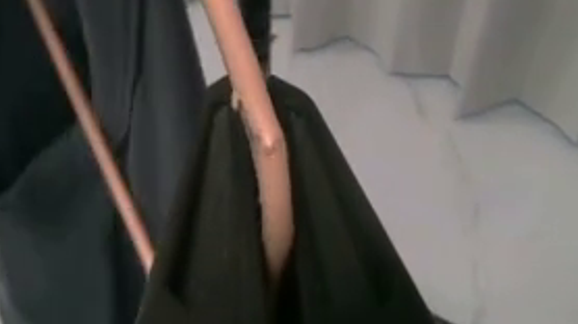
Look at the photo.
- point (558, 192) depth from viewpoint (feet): 4.6
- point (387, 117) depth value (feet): 5.0
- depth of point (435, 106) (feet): 5.0
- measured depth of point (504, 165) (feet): 4.7
